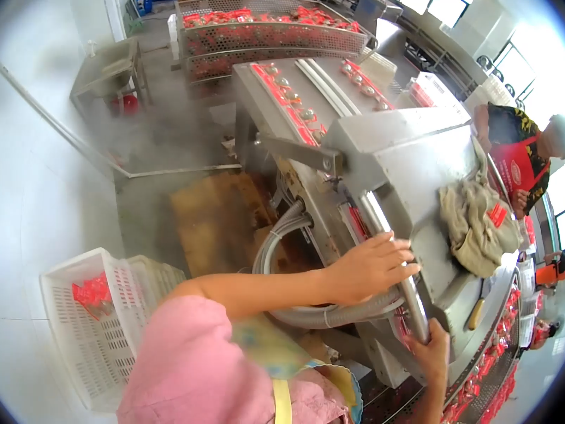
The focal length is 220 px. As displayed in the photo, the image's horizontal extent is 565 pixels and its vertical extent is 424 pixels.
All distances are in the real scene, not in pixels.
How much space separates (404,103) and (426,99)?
0.215 meters

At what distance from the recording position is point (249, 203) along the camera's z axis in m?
1.393

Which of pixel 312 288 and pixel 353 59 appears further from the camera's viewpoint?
pixel 353 59

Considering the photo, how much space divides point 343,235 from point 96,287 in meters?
0.823

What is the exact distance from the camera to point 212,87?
100.4 cm

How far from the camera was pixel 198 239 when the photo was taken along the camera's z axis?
1.238m

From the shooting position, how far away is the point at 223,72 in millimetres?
919

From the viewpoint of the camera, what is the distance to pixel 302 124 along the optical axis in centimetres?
67.5

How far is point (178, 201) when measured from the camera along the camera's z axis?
1258 millimetres

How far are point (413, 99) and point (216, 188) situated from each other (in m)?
1.561

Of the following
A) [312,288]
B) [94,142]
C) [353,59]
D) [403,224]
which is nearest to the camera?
[312,288]

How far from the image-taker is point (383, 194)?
1.224ft

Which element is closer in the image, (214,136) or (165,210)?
(165,210)

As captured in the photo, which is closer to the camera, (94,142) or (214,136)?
(94,142)

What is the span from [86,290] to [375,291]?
2.720 feet

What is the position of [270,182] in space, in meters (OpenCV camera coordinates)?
(-0.069, -0.166, 1.222)

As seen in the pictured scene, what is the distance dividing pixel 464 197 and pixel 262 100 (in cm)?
69.3

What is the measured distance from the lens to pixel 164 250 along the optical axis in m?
1.216

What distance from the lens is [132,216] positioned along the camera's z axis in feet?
3.875

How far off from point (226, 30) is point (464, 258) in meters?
1.163

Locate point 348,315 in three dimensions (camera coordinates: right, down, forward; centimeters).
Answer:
(12.3, 19.0, 35.5)

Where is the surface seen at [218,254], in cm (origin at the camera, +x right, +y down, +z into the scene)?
(-38.0, 25.5, 125.1)

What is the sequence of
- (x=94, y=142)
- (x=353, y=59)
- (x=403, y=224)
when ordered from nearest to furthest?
1. (x=403, y=224)
2. (x=94, y=142)
3. (x=353, y=59)
